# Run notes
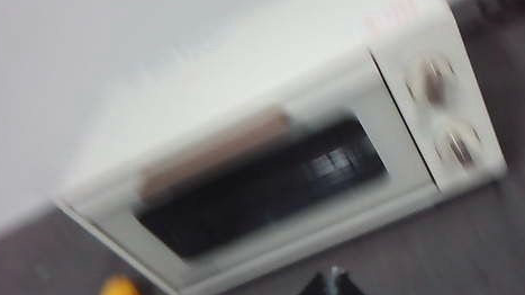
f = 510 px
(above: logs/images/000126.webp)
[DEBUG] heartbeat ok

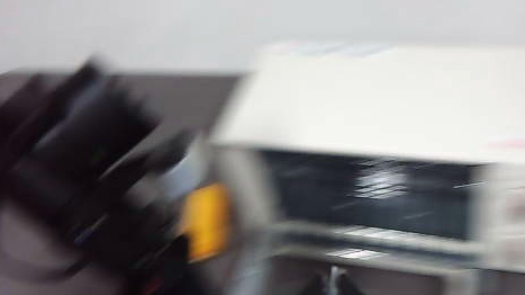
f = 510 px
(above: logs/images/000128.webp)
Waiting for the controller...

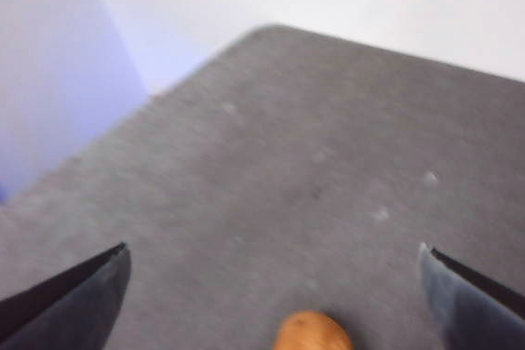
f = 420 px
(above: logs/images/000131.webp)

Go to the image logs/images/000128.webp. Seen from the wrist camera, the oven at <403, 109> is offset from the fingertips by 7.5 cm to the right.
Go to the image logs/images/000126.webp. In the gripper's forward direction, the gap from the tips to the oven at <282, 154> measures 29.4 cm.
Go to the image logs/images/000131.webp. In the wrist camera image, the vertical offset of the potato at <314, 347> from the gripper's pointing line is 15.0 cm down.
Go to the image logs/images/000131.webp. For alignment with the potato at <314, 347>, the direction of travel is right.
